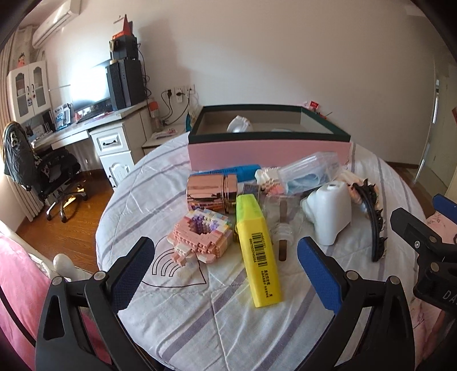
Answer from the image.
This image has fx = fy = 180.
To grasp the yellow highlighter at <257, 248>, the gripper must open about 1.0 inches.
